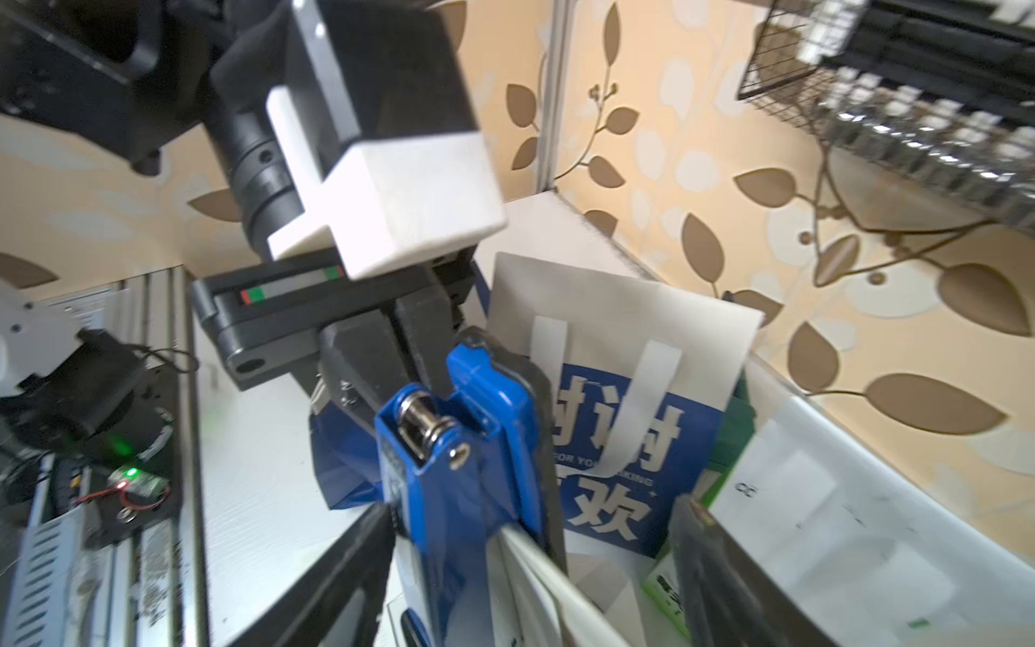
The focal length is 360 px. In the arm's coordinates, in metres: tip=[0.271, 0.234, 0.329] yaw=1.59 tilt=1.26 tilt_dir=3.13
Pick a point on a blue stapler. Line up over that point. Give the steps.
Blue stapler: at (447, 475)
Where the gripper would land: (528, 523)
Gap right in the image ≈ -0.020 m
Gap up in the image ≈ 0.002 m
Image right, in the arm's axes = (cos(yaw), sin(yaw)) = (cos(1.59), sin(1.59)) = (-0.019, 1.000)
Image up, in the arm's axes = (-sin(yaw), cos(yaw)) = (-1.000, -0.019)
Move = gap right · image right + gap up · image up = -0.020 · (-0.019, 1.000) + 0.002 · (-1.000, -0.019) = (-0.002, -0.020) m
New position = tip + move = (0.271, 0.234) + (-0.002, -0.020) = (0.269, 0.214) m
Length of the move = √((-0.002)² + (-0.020)²) = 0.02010 m
Lined up to begin with (within 0.02 m)? 0.02010 ≥ 0.02, so no
